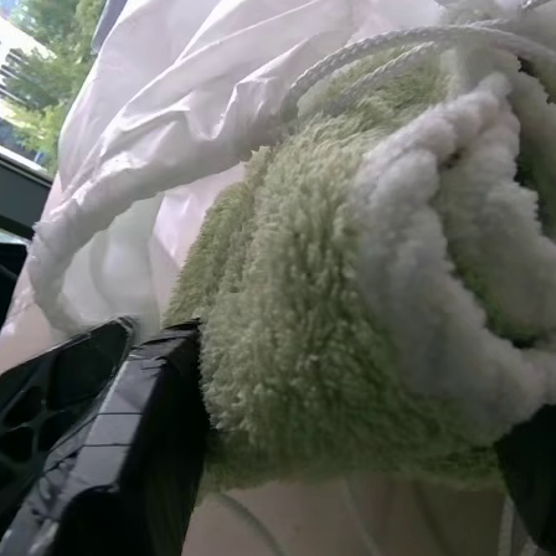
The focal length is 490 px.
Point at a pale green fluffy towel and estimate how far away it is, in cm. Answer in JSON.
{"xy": [425, 192], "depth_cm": 5.7}
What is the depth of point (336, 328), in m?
0.06
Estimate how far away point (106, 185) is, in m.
0.13
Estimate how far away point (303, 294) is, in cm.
6.3
